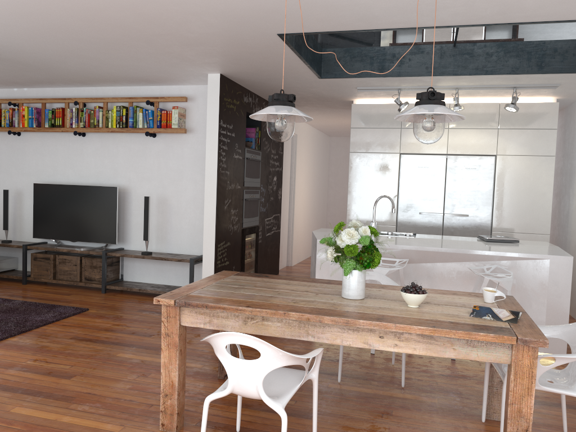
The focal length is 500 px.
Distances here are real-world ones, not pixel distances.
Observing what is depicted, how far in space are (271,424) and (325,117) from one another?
6.03m

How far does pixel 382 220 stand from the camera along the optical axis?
20.8 ft

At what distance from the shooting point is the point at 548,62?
4657 millimetres

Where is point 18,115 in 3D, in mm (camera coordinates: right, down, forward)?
(-3474, -1300, 6424)

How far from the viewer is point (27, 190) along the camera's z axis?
662 cm

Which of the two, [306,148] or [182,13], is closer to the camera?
[182,13]

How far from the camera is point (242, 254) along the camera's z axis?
6.11 meters

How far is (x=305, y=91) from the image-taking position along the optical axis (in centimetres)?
605

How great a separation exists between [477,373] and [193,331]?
2432mm

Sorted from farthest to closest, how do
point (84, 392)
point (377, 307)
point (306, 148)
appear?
point (306, 148) > point (84, 392) > point (377, 307)

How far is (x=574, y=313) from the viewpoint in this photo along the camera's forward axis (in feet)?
18.4

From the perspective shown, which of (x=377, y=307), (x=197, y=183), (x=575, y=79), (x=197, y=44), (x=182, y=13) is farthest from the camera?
(x=197, y=183)

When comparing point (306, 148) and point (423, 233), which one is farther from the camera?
point (306, 148)

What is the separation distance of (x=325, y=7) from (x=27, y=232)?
5.30 meters

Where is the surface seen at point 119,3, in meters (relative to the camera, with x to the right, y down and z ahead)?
(-1.11, -1.40, 3.28)

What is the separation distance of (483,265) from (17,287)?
5.31 meters

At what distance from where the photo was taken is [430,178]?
6.17 m

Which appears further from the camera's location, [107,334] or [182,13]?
[107,334]

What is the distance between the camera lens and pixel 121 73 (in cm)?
541

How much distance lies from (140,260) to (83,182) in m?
1.26

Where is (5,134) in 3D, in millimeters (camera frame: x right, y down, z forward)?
(-3781, -1087, 6673)

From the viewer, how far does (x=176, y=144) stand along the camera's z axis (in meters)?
6.00

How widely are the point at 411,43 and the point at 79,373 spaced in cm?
413
